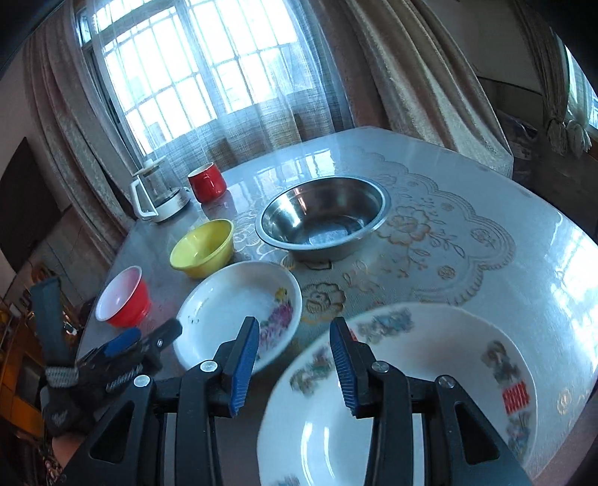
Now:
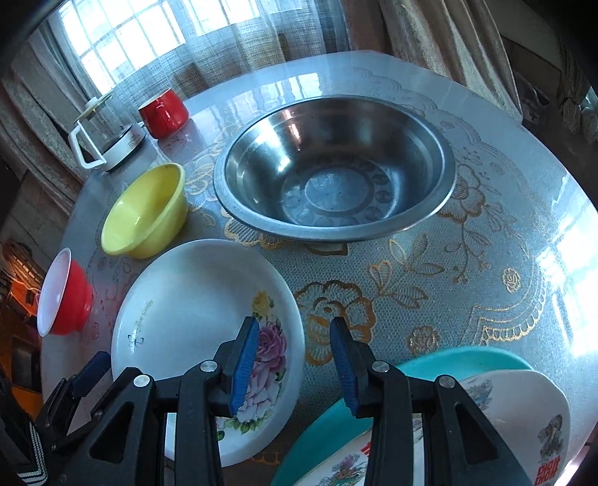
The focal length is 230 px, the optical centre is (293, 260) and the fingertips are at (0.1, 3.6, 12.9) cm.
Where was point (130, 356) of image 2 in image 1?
[188, 331]
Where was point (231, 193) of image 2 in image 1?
[266, 233]
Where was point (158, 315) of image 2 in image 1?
[211, 306]
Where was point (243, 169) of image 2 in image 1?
[273, 221]
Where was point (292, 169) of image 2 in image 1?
[301, 225]
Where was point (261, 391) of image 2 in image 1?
[276, 337]
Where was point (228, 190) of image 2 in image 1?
[264, 232]
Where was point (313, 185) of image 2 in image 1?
[314, 234]
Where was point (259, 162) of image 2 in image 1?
[281, 220]
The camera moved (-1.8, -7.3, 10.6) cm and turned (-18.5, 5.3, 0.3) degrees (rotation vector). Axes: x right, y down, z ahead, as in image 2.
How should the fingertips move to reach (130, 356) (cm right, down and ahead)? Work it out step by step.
Match in image 1: (188, 331)
Lens distortion: too large to triangulate
Estimated depth ≈ 13.1 cm
Right of the camera ≈ -12.4 cm
Down from the camera ≈ 7.3 cm
From the fingertips = (right, down, depth) - fingertips = (-12.4, 7.3, 13.1) - (0.1, 3.6, 12.9) = (-12.5, 3.7, 0.2) cm
Between the fingers? no
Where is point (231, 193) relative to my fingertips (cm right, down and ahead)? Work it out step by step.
Match in image 1: (266, 233)
Lens distortion: too large to triangulate
Estimated depth ≈ 13.6 cm
Right of the camera ≈ -3.9 cm
Down from the camera ≈ -4.2 cm
From the fingertips = (right, down, depth) - fingertips = (-3.9, -4.2, 13.6) - (0.1, 3.6, 12.9) = (-4.0, -7.8, 0.7) cm
Between the fingers? no
